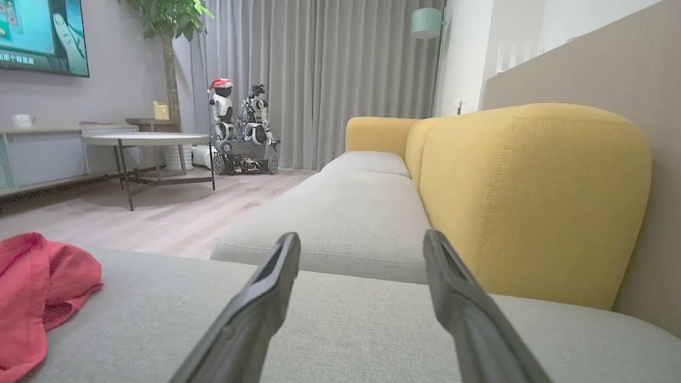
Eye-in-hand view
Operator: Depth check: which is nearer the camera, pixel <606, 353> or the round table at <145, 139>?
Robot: pixel <606, 353>
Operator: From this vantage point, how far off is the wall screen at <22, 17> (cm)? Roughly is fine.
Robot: 205
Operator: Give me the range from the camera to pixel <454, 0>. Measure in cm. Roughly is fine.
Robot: 295
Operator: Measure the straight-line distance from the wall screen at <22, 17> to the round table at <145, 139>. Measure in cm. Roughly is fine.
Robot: 116
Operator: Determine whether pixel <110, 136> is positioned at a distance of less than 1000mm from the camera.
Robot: no
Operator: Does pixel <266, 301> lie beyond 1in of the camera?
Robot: yes
